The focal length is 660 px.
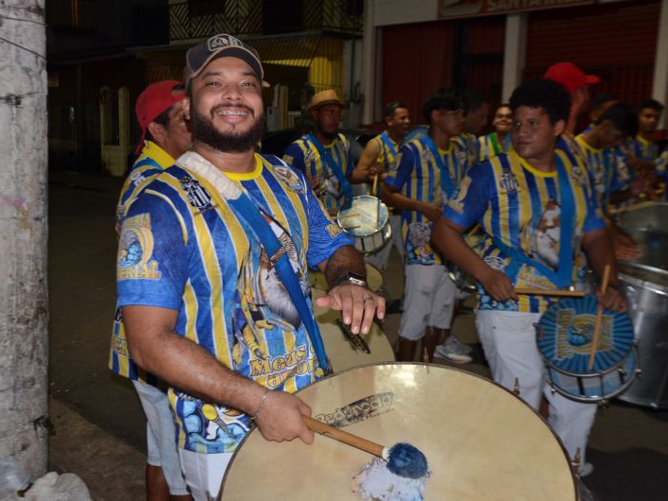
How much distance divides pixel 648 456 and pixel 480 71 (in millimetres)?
13312

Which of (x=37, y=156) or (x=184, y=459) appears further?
(x=37, y=156)

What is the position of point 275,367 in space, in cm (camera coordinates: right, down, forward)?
(-19, 37, 209)

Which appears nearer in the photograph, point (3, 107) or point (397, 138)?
point (3, 107)

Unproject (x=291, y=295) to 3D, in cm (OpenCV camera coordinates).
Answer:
(-14, 15, 213)

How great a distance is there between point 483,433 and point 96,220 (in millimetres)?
13643

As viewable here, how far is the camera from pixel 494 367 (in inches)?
145

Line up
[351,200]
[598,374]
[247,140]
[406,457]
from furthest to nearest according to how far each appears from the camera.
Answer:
[351,200]
[598,374]
[247,140]
[406,457]

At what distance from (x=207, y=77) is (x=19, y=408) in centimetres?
193

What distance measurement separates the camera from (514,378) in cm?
360

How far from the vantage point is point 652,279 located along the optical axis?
394cm

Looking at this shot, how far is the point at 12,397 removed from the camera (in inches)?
119

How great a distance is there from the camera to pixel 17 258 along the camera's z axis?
2.87m

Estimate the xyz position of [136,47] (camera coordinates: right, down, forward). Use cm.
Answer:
(-751, -771, 2494)

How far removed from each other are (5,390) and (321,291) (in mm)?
1523

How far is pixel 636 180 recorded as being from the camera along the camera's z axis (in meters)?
6.61

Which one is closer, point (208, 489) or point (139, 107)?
point (208, 489)

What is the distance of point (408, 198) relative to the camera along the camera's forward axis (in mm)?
5643

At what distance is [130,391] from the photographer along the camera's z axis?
5190mm

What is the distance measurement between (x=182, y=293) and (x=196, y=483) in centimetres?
70

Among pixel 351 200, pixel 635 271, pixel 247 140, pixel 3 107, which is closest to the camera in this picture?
pixel 247 140

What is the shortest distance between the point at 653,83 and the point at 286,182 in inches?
504

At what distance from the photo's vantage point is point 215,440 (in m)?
2.09
